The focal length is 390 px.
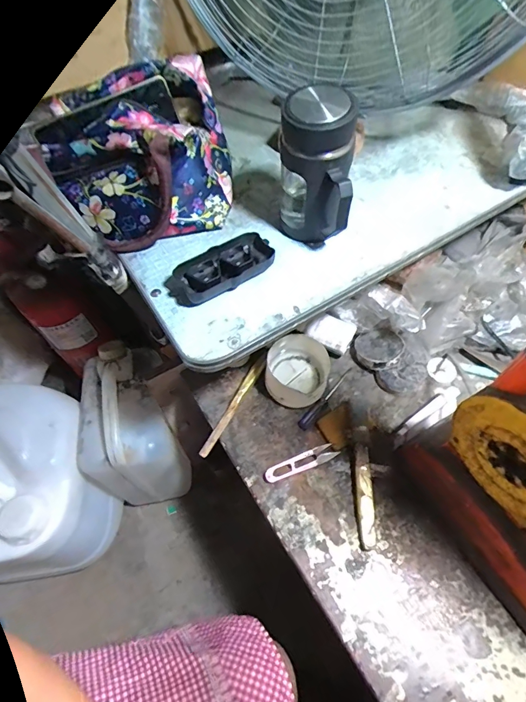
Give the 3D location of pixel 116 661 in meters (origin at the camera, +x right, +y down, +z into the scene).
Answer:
(-0.163, 0.343, 0.435)

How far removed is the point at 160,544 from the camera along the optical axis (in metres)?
0.84

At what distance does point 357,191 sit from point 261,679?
58.6 cm

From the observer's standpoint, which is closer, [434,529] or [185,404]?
[434,529]

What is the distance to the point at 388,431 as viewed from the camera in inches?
21.98

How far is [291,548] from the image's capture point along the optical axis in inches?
18.72

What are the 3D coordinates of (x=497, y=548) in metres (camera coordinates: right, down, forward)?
(0.246, 0.207, 0.411)

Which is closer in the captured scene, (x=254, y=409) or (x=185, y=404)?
(x=254, y=409)

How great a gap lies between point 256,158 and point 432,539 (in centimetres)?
57.1

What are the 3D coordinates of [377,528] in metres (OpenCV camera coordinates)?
(0.141, 0.219, 0.484)

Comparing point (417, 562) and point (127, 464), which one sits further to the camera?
point (127, 464)

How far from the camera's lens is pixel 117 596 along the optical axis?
0.79 metres

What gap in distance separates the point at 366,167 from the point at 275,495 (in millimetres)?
474

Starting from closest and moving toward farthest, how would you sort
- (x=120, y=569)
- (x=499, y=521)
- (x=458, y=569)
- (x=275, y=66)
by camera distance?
(x=499, y=521) → (x=458, y=569) → (x=275, y=66) → (x=120, y=569)

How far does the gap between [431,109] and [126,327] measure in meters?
0.66

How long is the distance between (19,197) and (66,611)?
798 millimetres

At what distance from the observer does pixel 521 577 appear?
39.8 cm

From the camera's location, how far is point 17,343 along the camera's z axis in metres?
0.96

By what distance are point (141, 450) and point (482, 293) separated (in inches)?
23.08

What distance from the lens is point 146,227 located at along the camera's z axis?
46.7 centimetres

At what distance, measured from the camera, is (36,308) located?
2.451 ft

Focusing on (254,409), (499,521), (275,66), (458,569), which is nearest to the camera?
(499,521)

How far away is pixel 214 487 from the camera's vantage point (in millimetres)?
869
